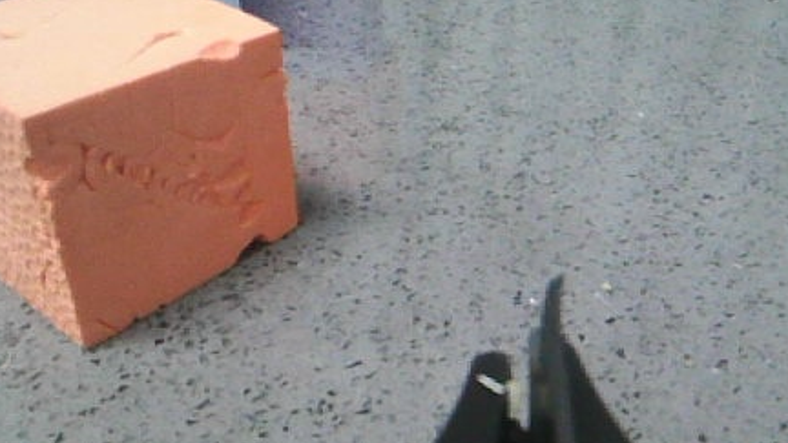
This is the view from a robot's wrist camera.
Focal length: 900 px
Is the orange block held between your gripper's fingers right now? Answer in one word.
No

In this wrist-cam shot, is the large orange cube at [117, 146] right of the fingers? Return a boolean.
False

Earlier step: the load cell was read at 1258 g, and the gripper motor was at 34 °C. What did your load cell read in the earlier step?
1258 g

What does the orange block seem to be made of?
It seems to be made of foam.

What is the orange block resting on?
The orange block is resting on a grey speckled surface.

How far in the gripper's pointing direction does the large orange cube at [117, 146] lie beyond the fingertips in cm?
8.3 cm in the pointing direction.

